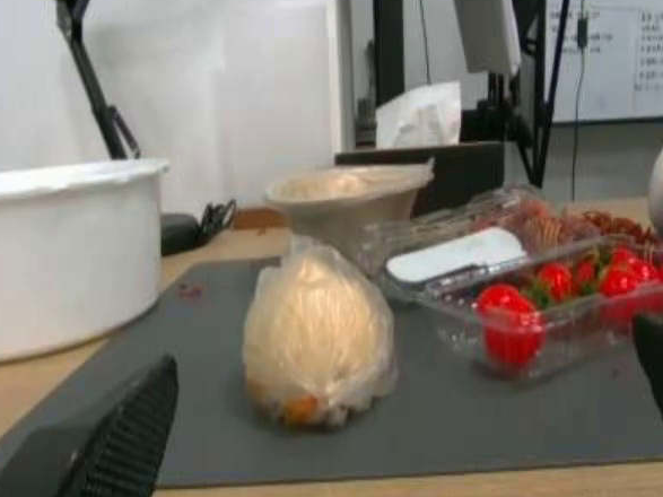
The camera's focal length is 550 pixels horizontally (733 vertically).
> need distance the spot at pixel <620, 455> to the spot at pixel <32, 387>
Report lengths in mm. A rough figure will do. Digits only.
336
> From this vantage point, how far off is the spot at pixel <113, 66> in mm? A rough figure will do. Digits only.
862
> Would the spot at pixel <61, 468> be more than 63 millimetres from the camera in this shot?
Yes
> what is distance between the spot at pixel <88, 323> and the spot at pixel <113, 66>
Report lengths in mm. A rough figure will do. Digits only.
534
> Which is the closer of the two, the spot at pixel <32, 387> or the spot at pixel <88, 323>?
spot at pixel <32, 387>
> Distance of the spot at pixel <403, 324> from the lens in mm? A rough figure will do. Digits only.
396
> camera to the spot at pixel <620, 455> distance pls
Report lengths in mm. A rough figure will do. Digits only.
225
